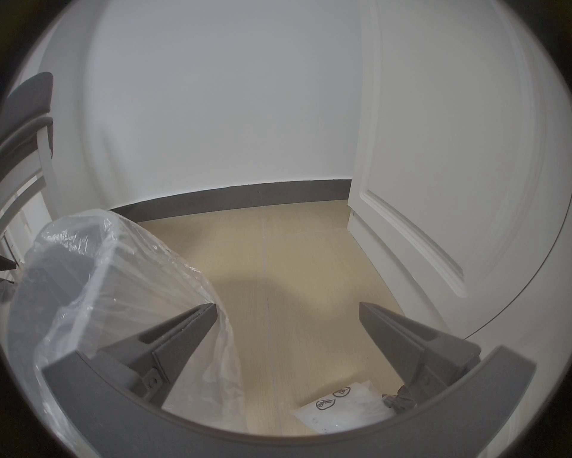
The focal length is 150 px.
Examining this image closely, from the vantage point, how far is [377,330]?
0.07 m

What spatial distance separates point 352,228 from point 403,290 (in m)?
0.23

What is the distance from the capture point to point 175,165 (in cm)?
46.2

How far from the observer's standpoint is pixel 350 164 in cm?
56.2

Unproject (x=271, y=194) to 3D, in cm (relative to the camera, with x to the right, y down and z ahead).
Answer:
(-5.8, -13.5, 58.9)

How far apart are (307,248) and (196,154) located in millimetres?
486

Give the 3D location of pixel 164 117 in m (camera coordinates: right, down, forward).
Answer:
(-0.414, -0.377, 0.357)

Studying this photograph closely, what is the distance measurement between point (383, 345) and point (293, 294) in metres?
0.25

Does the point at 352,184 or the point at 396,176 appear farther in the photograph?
the point at 352,184

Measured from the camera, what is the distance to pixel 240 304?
277 millimetres

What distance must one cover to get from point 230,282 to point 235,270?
3.6cm

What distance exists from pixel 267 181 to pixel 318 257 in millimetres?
342

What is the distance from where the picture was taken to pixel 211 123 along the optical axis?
0.41 metres

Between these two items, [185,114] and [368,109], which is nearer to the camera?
[368,109]

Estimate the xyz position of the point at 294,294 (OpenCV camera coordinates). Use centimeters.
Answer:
(1.6, 13.1, 29.5)

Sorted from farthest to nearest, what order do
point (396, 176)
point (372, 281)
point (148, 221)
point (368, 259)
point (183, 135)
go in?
1. point (148, 221)
2. point (183, 135)
3. point (368, 259)
4. point (372, 281)
5. point (396, 176)

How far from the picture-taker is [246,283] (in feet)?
1.05

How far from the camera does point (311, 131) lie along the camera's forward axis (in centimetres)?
47.6

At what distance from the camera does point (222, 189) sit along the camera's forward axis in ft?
1.79

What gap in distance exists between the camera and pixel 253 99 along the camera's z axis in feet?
1.28

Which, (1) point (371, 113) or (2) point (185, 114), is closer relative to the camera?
(1) point (371, 113)

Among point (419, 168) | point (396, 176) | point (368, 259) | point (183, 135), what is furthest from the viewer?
point (183, 135)

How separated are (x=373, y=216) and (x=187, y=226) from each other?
588 mm
